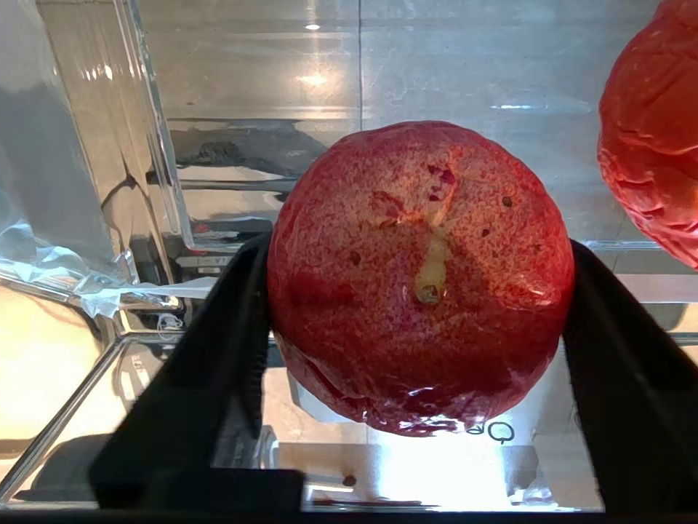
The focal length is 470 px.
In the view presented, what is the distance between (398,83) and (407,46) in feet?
0.218

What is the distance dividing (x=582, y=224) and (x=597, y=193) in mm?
72

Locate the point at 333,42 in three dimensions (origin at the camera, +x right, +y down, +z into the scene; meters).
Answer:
(-0.028, -0.412, 0.896)

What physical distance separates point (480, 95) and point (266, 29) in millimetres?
424

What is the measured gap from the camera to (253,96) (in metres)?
0.954

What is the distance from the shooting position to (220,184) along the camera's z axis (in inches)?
41.32

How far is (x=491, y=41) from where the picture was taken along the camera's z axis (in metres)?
0.870

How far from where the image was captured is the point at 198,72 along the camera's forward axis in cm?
94.1

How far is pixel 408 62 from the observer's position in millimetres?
901

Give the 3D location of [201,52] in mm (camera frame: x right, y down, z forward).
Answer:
(-279, -401, 924)

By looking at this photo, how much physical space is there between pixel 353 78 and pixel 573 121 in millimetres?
442

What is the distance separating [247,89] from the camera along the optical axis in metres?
0.949

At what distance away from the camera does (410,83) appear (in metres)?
0.919

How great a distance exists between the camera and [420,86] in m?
0.918

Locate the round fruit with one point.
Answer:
(420, 276)
